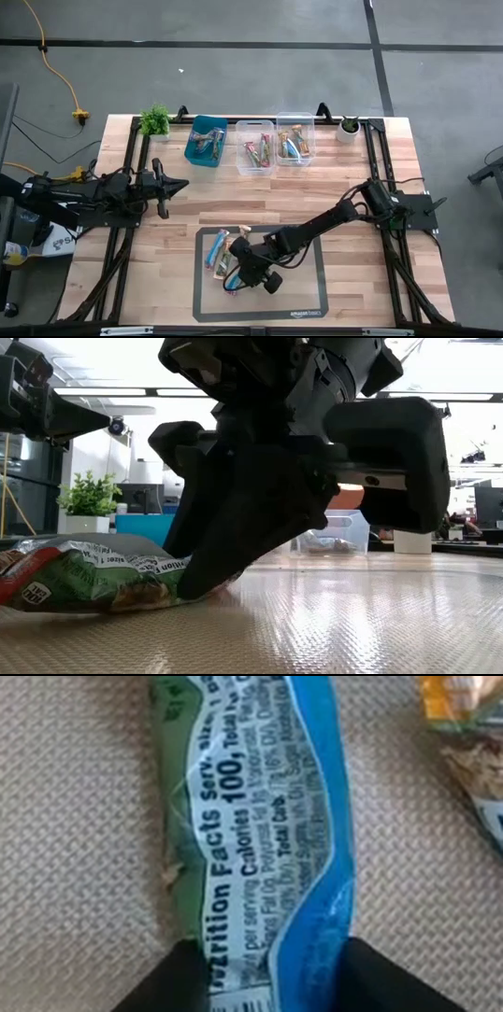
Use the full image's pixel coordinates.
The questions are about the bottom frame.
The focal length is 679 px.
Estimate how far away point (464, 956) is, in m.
0.127
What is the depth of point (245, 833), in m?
0.099
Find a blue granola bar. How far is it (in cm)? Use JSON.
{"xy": [257, 787], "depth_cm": 10.0}
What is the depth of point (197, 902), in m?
0.099
